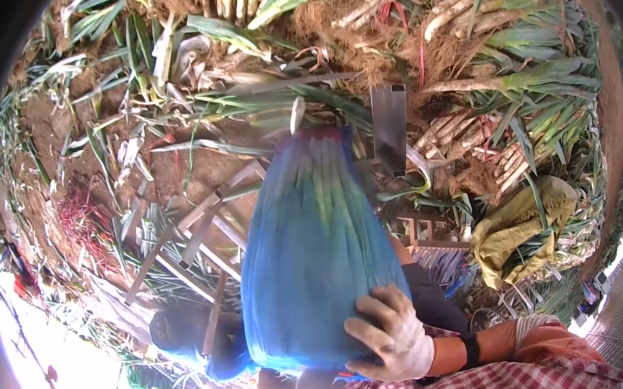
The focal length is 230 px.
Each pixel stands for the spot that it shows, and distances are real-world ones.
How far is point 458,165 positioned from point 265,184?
734mm

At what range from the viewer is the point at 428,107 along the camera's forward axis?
675 mm

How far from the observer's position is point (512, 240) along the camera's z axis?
2.010 feet

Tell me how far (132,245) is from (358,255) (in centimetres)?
108.8

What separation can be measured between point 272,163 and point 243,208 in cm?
26.8

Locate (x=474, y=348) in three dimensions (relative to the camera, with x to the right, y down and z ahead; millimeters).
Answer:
(222, 210, 200)

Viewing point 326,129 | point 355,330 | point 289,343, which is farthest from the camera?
point 326,129

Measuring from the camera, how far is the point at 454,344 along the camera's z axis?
21.6 cm

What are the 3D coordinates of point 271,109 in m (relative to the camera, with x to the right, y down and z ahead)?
(-0.123, -0.256, 0.650)

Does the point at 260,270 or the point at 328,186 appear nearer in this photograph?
the point at 260,270

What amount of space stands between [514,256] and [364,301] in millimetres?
951

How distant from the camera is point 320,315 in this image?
0.817ft

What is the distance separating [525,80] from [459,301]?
52.75 inches

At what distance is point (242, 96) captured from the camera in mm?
611

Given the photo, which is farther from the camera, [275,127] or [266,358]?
[275,127]

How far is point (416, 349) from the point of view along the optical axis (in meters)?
0.210

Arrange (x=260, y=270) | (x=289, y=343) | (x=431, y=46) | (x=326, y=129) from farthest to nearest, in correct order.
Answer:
(x=326, y=129) → (x=431, y=46) → (x=260, y=270) → (x=289, y=343)

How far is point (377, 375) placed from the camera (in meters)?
0.206

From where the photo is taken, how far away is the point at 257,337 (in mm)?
276

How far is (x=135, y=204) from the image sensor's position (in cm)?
73.2

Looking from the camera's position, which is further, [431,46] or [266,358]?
[431,46]

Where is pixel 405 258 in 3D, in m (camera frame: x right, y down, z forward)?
(0.255, 0.171, 0.565)

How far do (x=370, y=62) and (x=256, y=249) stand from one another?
0.567 metres
